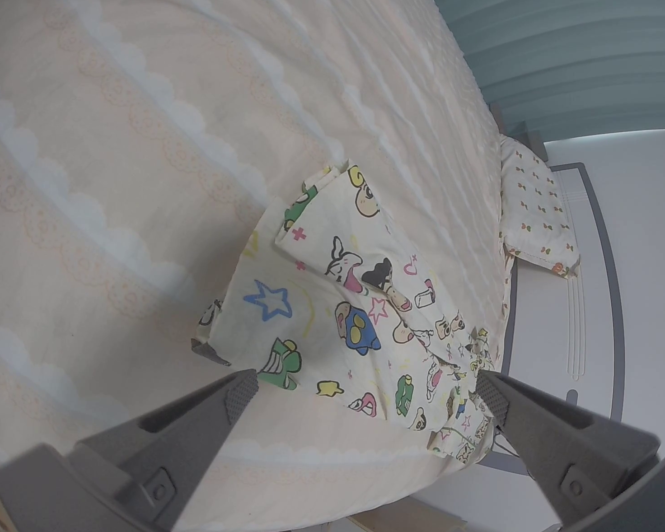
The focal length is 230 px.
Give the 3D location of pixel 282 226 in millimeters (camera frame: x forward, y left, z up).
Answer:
(143, 31, 24)

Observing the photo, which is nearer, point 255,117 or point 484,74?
point 255,117

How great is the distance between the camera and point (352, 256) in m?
0.146

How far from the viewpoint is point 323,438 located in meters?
0.170

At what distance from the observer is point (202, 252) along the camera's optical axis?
12.4 cm

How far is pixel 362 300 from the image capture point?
0.606 ft

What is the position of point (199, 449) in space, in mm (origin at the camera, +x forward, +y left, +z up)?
(55, 42, -54)

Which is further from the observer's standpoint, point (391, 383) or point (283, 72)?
point (391, 383)

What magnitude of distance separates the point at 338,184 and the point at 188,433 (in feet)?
0.503

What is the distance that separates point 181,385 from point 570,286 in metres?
1.129

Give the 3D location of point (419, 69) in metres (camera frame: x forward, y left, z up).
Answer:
(0.320, -0.144, 0.354)

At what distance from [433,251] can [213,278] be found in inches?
10.52

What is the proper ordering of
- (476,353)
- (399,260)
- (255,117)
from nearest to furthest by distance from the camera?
(255,117)
(399,260)
(476,353)

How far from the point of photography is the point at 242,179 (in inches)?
5.57

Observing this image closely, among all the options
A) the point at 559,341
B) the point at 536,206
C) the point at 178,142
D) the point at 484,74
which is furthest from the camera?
the point at 484,74

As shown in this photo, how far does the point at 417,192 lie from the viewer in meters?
0.279

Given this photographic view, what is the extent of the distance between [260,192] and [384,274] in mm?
109

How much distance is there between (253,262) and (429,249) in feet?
0.779

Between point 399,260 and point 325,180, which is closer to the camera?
point 325,180

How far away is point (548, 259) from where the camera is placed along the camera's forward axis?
0.652 metres

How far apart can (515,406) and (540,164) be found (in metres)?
1.322

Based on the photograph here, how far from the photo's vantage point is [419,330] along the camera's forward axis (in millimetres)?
229

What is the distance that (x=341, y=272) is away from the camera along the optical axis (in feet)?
0.482
